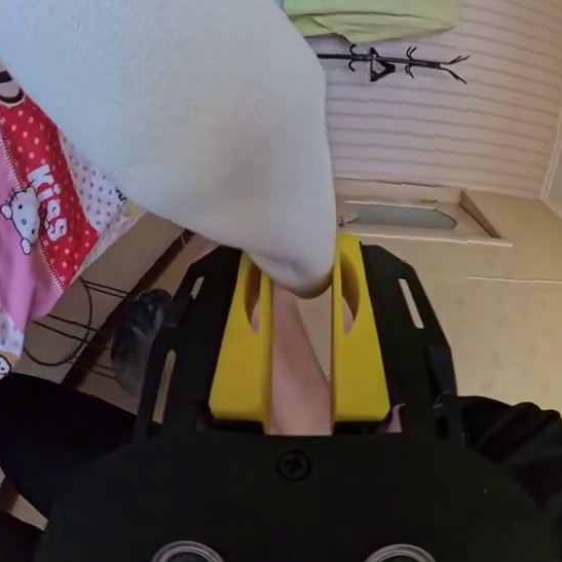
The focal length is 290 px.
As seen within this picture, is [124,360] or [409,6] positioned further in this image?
[409,6]

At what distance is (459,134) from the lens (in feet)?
5.37

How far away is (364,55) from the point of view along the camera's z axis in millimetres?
1402

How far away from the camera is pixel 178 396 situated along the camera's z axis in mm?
70

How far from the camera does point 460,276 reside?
4.040ft

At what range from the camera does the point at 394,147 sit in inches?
71.42

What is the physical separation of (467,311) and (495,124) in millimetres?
1550

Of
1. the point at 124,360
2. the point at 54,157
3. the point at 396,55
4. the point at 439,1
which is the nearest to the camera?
the point at 54,157

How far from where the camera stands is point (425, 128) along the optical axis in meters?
1.67

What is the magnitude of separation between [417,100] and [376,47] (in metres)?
0.46

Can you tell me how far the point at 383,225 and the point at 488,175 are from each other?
41.60 inches

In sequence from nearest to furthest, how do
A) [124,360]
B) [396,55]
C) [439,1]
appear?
[124,360] < [439,1] < [396,55]

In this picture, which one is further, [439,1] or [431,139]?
[431,139]

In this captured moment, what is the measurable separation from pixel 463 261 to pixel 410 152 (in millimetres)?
975

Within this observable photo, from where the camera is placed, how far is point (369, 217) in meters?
1.88

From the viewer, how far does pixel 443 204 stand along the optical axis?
196.0cm

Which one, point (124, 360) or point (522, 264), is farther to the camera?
point (522, 264)

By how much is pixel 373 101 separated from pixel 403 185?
2.230ft

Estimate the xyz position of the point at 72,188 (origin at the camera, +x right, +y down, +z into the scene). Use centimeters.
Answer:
(-31.6, -12.5, 35.5)

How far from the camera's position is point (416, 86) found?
1.49 metres

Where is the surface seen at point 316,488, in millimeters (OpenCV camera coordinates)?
(6, 40, 48)

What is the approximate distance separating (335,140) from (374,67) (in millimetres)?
584

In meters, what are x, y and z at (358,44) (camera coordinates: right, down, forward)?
(0.465, -1.480, 1.381)
